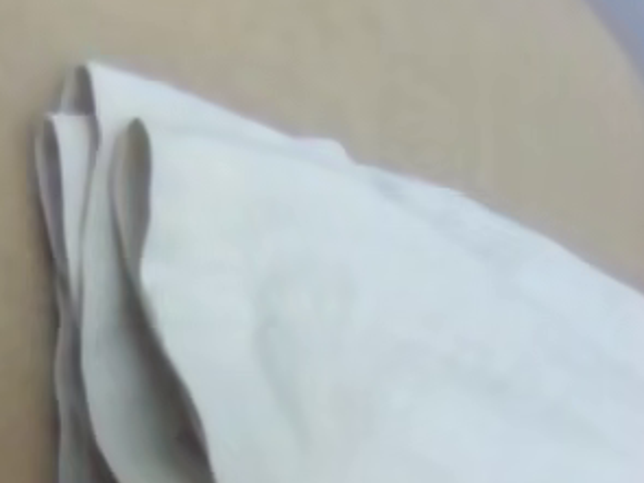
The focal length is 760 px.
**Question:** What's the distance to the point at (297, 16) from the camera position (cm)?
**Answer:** approximately 22.2 centimetres

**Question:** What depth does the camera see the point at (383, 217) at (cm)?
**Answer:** approximately 20.9 centimetres

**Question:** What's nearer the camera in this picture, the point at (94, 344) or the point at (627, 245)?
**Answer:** the point at (94, 344)

